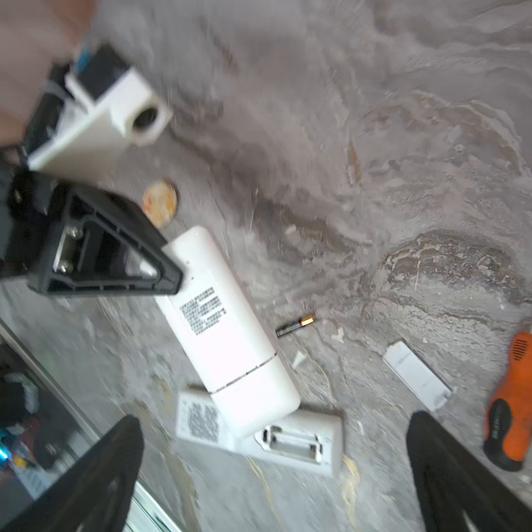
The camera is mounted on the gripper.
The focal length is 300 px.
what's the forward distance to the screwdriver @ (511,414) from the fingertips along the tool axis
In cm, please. approx. 9.1 cm
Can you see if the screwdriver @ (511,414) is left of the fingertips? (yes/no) no
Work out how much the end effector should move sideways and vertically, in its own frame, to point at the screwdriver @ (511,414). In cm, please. right by 18.7 cm / down by 11.4 cm
